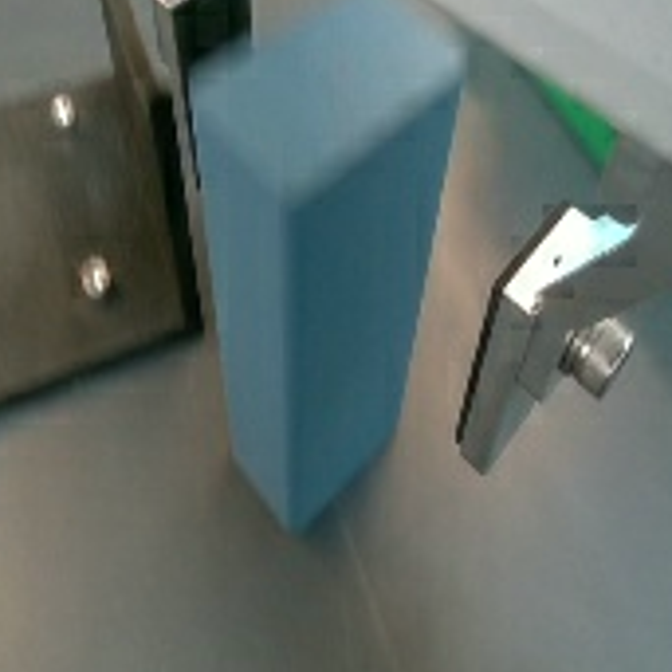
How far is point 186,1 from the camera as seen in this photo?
152 mm

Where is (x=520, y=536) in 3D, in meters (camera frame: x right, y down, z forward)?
(0.056, 0.046, 0.186)

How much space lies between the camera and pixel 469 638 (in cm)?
17.0

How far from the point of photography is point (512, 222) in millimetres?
252

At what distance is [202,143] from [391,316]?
58 millimetres

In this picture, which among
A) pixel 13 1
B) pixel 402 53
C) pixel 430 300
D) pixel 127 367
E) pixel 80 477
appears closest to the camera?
pixel 402 53

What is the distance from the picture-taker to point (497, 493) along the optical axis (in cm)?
19.3

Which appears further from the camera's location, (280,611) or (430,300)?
(430,300)

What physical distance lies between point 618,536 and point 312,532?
94 mm

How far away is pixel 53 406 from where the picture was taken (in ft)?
0.65

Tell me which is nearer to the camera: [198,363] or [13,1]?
[198,363]

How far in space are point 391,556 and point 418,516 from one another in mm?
13

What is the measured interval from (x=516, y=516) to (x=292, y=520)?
70mm

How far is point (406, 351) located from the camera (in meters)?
0.17

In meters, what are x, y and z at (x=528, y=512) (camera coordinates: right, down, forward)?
(0.060, 0.041, 0.190)

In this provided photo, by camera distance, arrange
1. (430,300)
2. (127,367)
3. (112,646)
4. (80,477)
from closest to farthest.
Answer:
(112,646) → (80,477) → (127,367) → (430,300)

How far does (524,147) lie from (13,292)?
21.2 centimetres

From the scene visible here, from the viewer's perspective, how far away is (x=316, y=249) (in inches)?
4.60

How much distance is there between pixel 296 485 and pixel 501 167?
15.6 centimetres

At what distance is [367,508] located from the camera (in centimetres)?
18.8

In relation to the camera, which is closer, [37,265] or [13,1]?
[37,265]

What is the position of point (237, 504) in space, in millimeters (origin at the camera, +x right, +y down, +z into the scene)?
(-30, 39, 186)

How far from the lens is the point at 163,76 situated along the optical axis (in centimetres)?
28.7
